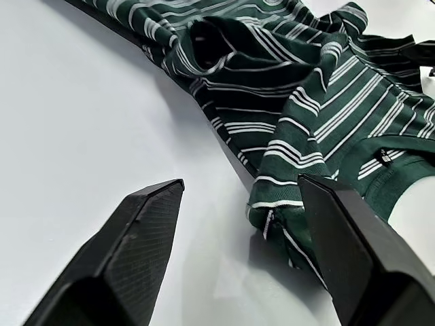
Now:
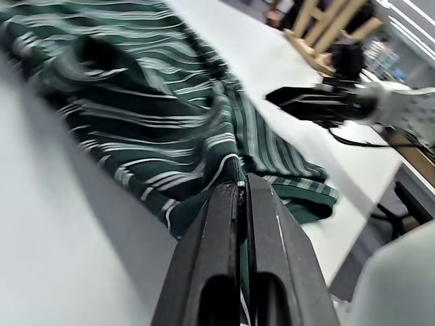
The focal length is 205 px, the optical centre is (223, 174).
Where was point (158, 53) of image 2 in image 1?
[245, 6]
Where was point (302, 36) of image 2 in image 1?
out of view
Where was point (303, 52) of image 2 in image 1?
out of view
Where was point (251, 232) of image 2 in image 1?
on the gripper
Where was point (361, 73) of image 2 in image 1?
out of view
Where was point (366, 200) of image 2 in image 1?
out of view
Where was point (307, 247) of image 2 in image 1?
on the gripper
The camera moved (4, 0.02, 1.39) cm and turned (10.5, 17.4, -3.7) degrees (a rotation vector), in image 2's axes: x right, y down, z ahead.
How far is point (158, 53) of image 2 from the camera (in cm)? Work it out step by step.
Match in image 1: (245, 6)
Lens distortion: small
With the camera's turn undone = (245, 6) rotated by (-10.5, -17.4, 3.7) degrees = (192, 60)
Shift in x = 192 − 158 = 34 px
Pixels from centre = 192 − 223 = -31 px
Depth = (focal length × move right − pixels from centre × move ahead) / shift = (205 × 4 − (-31) × 1.39) / 34 = (820 − (-43.09)) / 34 = 863.09 / 34 = 25.4 cm
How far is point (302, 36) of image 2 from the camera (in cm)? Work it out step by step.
Match in image 1: out of view, so can't triangulate
Depth by eye ≈ 72.6 cm
